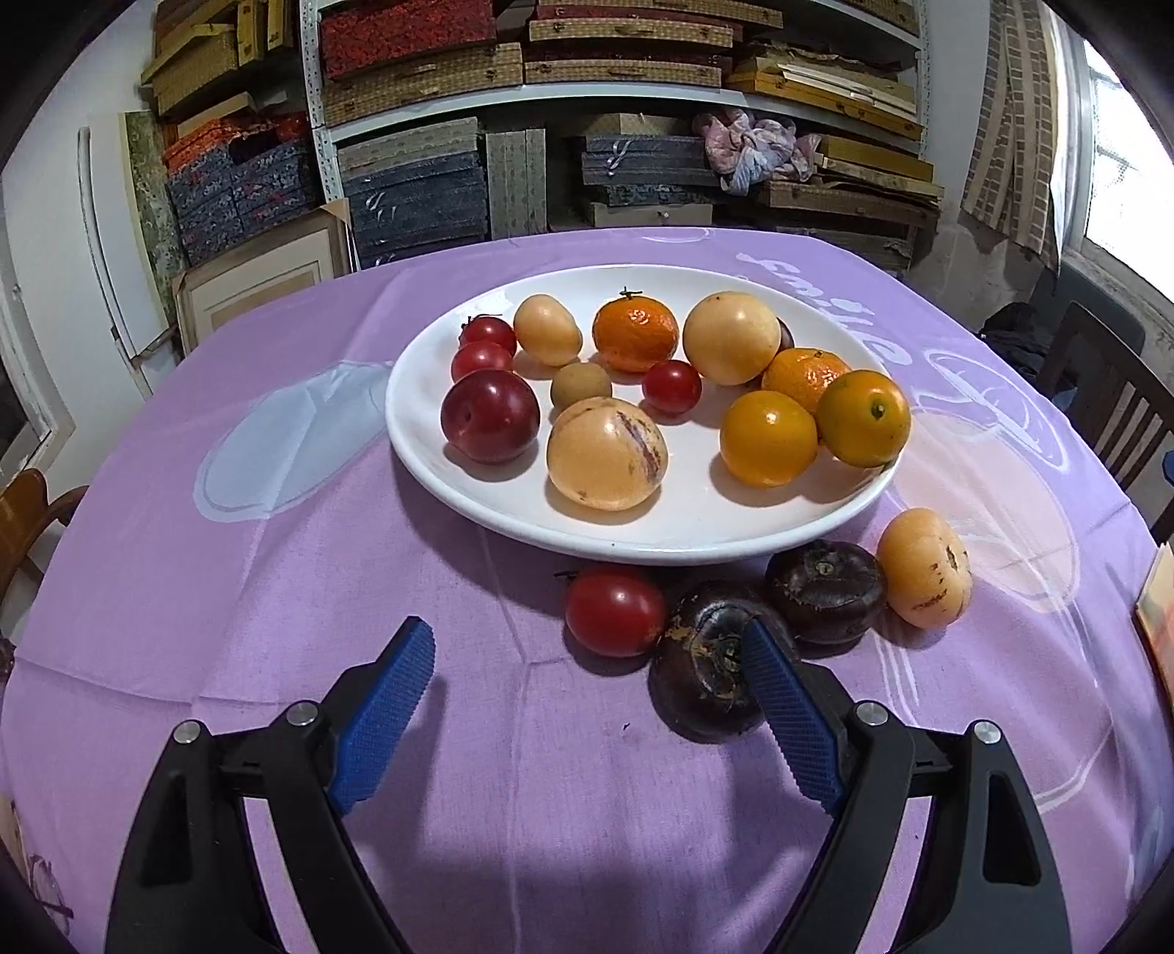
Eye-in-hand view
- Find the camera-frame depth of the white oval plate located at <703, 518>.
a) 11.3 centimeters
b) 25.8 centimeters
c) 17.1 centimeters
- c
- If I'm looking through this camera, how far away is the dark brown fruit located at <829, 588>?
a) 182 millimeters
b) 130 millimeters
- b
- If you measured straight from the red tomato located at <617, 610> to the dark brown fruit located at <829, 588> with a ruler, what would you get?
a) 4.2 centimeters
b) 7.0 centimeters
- b
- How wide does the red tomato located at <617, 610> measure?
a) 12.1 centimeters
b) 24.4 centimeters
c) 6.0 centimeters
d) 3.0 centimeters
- d
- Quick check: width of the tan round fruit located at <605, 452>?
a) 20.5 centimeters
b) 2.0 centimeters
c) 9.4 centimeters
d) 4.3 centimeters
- d
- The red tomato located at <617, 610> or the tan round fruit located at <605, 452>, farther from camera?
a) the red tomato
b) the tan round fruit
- b
